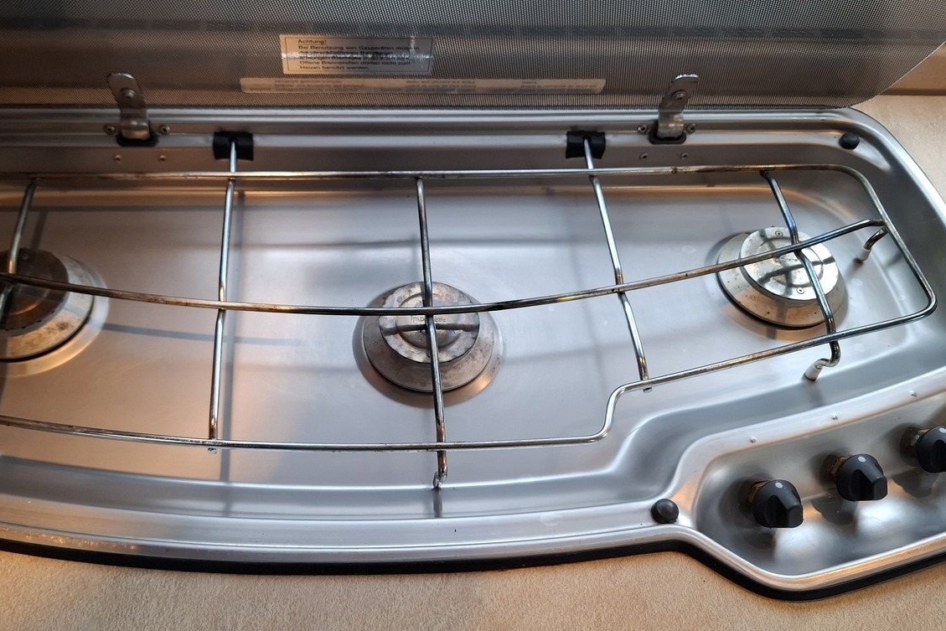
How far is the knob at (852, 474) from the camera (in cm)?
49.2
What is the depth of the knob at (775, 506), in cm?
47.9
